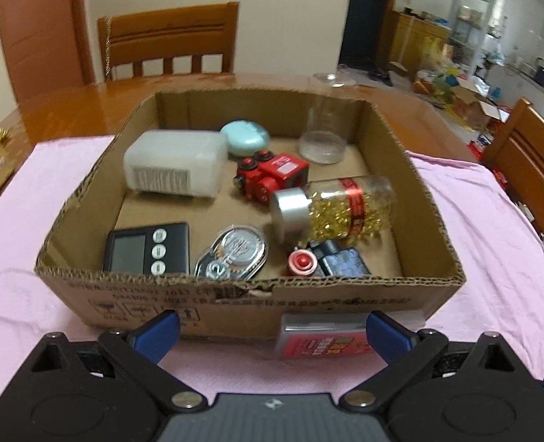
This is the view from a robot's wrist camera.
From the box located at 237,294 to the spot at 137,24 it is thirty-two inches.
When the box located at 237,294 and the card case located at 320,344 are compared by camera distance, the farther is the card case.
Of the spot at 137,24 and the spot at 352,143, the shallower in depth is the spot at 352,143.
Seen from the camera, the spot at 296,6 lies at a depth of sixty inches.
